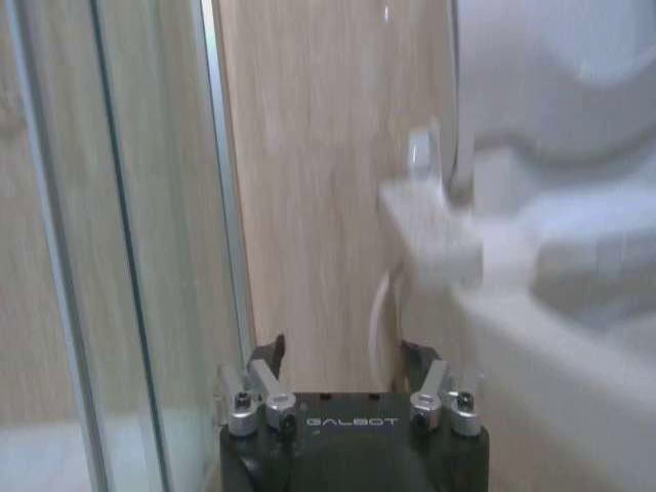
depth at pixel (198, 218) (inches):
24.9
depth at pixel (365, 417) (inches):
5.0
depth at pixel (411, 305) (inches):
20.6
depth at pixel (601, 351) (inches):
10.0
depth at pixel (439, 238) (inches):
12.1
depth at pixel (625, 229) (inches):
15.4
